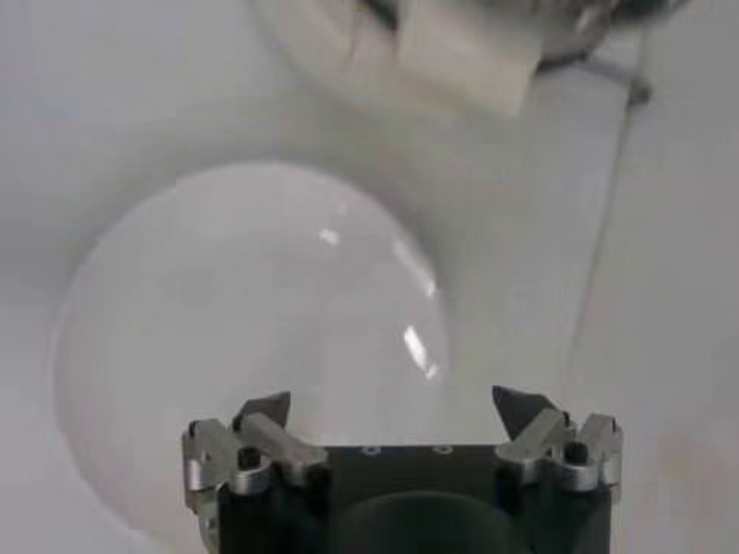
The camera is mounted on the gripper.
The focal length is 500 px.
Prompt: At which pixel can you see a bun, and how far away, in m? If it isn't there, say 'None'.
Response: None

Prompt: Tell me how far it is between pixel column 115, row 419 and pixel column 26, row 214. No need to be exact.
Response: 0.16m.

